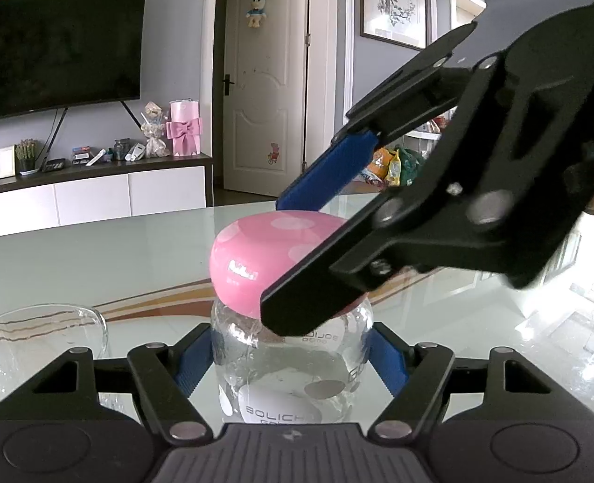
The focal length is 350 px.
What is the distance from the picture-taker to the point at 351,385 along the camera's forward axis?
12.1 cm

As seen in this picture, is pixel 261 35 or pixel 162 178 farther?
pixel 261 35

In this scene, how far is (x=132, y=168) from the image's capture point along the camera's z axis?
151.6 centimetres

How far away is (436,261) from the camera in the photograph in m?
0.065

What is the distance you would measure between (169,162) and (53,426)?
5.565 feet

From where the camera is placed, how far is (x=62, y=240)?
1.482ft

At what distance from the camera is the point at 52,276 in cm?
33.6

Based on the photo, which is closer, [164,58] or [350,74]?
[164,58]

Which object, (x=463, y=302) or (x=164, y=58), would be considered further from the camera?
(x=164, y=58)

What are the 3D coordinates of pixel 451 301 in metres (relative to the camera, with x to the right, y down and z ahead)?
(0.156, 0.060, 0.325)

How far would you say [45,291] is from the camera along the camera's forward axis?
0.992ft

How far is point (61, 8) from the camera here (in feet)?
3.885

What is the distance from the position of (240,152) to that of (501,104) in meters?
2.789

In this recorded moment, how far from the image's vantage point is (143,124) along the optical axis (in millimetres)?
1681

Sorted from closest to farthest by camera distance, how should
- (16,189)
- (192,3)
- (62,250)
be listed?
(62,250) < (16,189) < (192,3)

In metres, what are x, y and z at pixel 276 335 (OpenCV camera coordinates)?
(-0.007, 0.030, 0.108)

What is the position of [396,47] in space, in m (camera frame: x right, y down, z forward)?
(0.727, -1.414, 2.196)

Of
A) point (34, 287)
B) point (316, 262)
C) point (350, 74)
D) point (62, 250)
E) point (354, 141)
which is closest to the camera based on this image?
point (316, 262)

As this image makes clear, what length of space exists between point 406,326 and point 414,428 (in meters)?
0.237

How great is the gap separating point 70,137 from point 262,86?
1.427 meters

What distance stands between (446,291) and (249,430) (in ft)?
1.075

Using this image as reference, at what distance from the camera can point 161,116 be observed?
164.9 cm

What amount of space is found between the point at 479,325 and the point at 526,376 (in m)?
0.236
